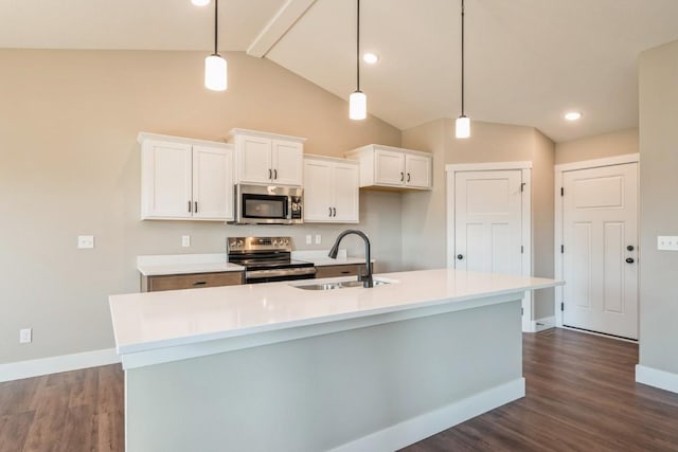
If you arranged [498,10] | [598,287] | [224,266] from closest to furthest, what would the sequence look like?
[498,10] < [224,266] < [598,287]

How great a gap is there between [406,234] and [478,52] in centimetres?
253

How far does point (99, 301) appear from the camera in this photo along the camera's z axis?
3.56 m

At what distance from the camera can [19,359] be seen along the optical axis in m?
3.24

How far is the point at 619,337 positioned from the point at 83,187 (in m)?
5.75

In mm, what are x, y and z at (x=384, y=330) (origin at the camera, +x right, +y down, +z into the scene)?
(249, 581, 2131)

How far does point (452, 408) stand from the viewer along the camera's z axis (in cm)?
241

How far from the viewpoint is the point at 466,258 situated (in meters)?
4.77

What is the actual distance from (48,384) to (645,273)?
4.83m

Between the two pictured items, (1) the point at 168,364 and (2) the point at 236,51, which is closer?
(1) the point at 168,364

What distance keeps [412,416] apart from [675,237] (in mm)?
2379

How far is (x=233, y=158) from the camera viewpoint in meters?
3.84

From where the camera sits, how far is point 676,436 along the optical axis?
2285 mm

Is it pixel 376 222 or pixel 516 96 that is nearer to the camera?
pixel 516 96

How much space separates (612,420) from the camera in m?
2.47

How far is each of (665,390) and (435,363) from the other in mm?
1989

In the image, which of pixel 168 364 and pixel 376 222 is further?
pixel 376 222

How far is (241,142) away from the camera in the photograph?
382 centimetres

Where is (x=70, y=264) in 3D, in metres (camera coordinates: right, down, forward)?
(-2.41, 0.34, 3.45)

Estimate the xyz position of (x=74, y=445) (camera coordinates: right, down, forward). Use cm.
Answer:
(-153, 127, 223)

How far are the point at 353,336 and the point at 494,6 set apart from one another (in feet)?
8.65

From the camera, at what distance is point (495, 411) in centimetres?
260

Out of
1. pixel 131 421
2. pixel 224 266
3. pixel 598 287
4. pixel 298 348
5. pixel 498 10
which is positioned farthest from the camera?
pixel 598 287
